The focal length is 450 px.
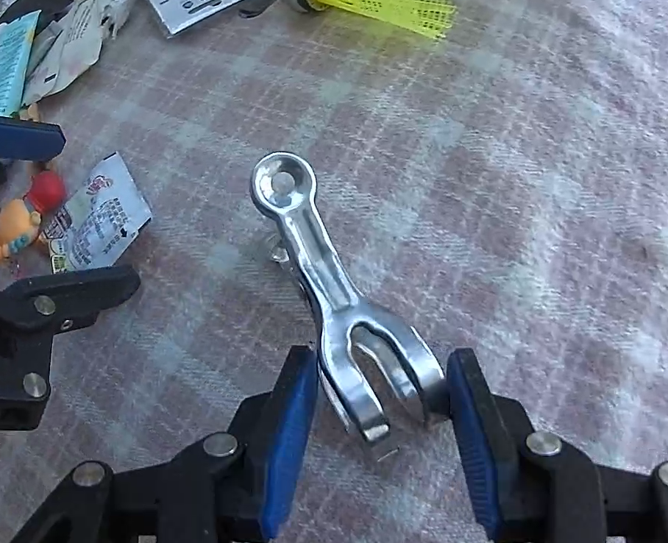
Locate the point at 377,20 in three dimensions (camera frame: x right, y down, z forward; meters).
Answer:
(0.017, -0.110, 0.177)

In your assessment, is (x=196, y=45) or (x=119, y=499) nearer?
(x=119, y=499)

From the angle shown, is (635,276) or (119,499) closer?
(119,499)

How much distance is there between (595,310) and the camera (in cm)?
12.6

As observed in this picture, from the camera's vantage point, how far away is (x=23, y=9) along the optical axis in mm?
223

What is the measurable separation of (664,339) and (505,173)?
8.0 centimetres

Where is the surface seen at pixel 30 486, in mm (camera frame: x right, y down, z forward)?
(-132, 93, 145)

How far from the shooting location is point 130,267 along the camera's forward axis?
6.18 inches

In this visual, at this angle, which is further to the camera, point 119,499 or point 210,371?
point 210,371

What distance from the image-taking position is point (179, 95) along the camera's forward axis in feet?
0.607

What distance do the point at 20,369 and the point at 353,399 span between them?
93 millimetres

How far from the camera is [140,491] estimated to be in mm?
70

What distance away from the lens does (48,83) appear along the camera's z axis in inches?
7.94

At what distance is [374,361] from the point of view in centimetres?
12.0

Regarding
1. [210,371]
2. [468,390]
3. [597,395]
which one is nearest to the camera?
[468,390]

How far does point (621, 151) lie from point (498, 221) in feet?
0.193

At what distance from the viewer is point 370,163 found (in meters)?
0.156

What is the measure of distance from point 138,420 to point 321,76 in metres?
0.149

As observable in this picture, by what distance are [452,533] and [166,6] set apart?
10.33 inches

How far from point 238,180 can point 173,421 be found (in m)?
0.090

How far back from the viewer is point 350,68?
171 millimetres

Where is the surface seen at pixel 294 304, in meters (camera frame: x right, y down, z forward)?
(-0.013, 0.011, 0.147)

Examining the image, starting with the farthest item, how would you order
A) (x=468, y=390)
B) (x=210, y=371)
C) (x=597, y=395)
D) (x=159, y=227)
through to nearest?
(x=159, y=227)
(x=210, y=371)
(x=597, y=395)
(x=468, y=390)
